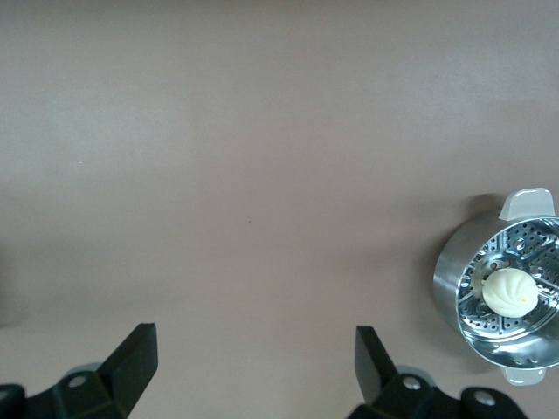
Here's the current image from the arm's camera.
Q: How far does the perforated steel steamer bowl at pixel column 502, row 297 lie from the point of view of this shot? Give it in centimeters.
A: 52.5 centimeters.
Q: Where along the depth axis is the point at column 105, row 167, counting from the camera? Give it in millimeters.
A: 524 millimeters.
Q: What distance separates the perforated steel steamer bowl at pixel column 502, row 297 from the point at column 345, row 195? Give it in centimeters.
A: 29.4 centimeters.
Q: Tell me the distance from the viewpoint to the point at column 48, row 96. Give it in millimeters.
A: 504 millimeters.
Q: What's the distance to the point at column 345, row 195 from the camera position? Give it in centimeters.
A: 53.7 centimeters.
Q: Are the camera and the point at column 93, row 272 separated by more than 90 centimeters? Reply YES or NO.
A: NO.
